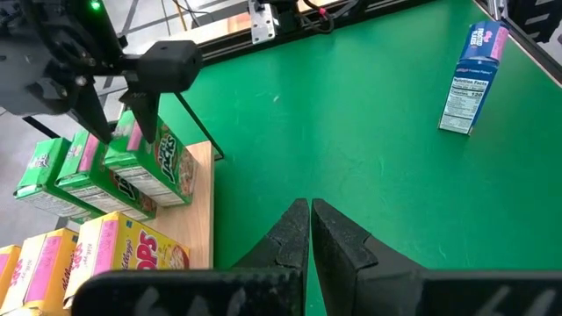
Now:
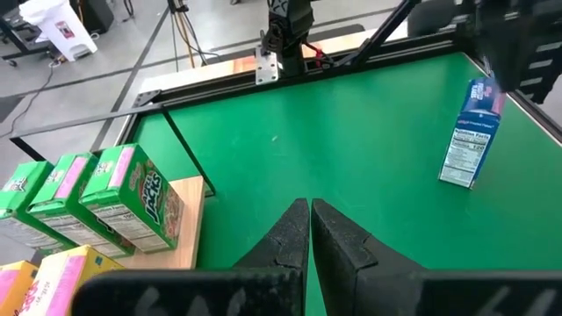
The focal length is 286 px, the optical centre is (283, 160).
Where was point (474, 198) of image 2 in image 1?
[473, 145]
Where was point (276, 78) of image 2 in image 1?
[272, 36]
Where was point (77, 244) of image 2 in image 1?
[104, 212]
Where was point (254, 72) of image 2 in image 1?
[249, 30]
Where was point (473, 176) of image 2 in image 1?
[472, 123]
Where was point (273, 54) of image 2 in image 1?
[268, 9]
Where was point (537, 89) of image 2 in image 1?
[543, 27]
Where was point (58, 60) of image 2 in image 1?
hidden
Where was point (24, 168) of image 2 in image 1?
[43, 146]
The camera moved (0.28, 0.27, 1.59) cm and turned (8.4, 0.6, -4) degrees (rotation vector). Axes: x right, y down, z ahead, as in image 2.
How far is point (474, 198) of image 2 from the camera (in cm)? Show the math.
Same point in image 1: (473, 145)
Lens distortion: small
Without the rotation = (473, 145) rotated by (-8.4, -0.6, 4) degrees = (469, 200)
Parallax in x = 469 - 474 = -5 px, too small to triangulate
Depth ≈ 37.2 cm
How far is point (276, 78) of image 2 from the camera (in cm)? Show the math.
Same point in image 1: (272, 36)
Lens distortion: small
Without the rotation = (272, 36) rotated by (-8.4, -0.6, 4) degrees = (276, 83)
Parallax in y = 83 - 78 = 5 px, too small to triangulate
Depth ≈ 61.9 cm
